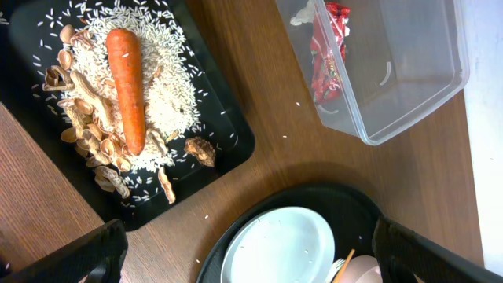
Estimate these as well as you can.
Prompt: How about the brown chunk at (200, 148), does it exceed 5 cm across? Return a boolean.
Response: False

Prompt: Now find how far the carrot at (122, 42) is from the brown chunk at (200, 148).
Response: 13.7 cm.

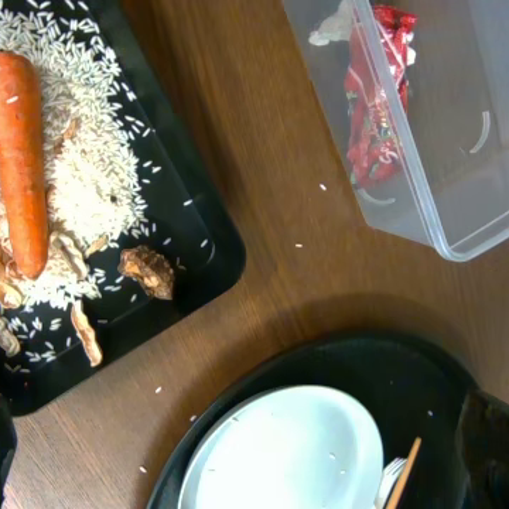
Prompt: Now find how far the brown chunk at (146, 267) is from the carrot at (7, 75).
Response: 13.7 cm.

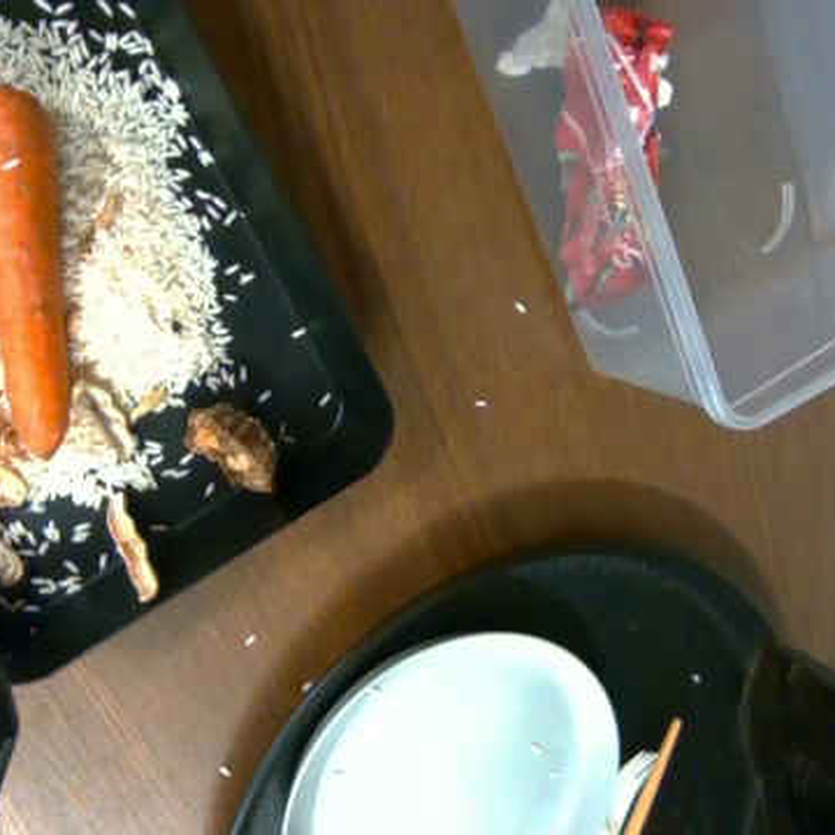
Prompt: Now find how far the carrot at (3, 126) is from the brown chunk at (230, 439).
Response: 13.7 cm.

